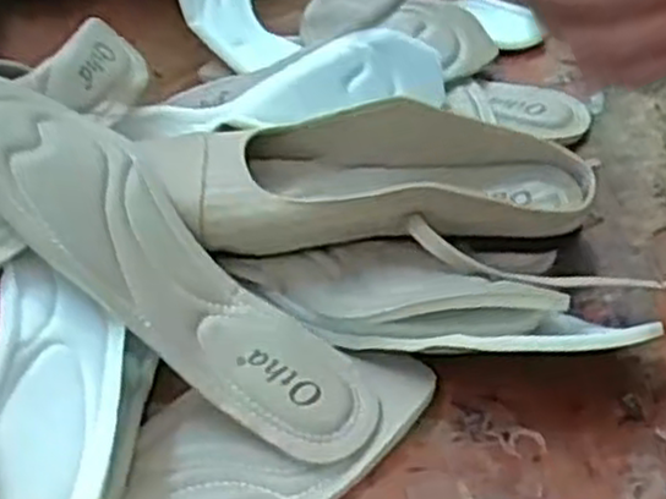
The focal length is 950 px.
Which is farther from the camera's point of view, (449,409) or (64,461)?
(449,409)

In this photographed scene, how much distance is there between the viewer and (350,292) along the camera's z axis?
45.6 cm

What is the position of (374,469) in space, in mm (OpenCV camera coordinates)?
(17, 93, 400)

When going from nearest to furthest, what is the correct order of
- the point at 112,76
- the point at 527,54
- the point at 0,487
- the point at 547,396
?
the point at 0,487 < the point at 547,396 < the point at 112,76 < the point at 527,54

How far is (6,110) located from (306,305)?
166 millimetres

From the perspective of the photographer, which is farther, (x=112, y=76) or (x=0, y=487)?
(x=112, y=76)

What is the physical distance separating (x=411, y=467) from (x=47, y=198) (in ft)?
0.634

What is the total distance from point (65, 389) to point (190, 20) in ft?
1.217

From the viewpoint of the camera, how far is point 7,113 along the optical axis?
42.7 centimetres

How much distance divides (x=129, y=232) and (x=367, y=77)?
0.216 metres

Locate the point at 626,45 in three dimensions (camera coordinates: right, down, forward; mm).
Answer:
(131, -91, 429)

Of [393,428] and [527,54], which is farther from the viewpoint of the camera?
[527,54]

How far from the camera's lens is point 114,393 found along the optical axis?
0.377 metres

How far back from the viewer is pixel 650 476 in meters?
0.396

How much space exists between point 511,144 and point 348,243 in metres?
0.111

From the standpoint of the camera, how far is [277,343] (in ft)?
1.347

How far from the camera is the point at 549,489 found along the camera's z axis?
396 millimetres

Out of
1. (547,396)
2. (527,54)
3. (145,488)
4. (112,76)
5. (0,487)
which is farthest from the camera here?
(527,54)

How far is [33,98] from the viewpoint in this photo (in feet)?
1.472

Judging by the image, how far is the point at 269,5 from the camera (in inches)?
30.03

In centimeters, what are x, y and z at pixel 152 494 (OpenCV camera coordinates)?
(-7.5, 10.2, 38.9)

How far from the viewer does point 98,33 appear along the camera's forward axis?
1.699ft

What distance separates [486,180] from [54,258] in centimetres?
24.7
